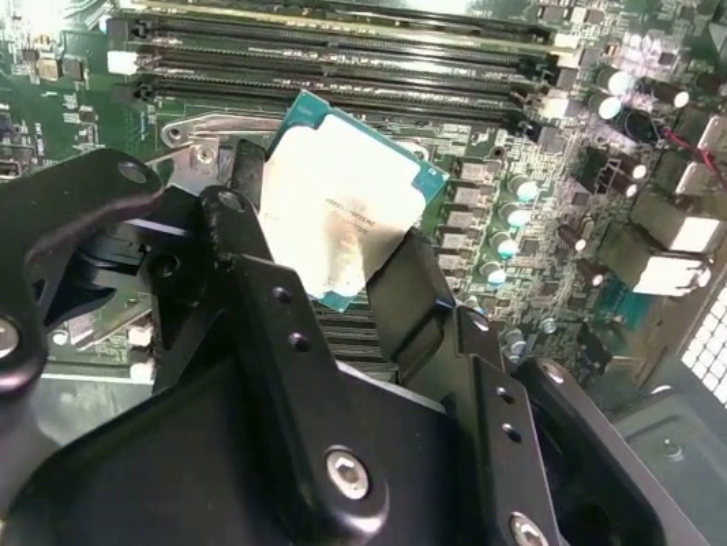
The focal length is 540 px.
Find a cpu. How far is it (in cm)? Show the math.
Pixel: (348, 202)
Endpoints: (265, 165), (395, 245)
Size in the image = sqrt((395 - 265)^2 + (245 - 165)^2) = 153 px
Real size ≈ 4.1 cm
Depth = focal length * real size / size in the image = 540 * 4.1 / 153 = 14.5 cm
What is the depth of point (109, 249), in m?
0.102
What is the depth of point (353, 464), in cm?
6.4
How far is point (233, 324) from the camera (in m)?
0.085
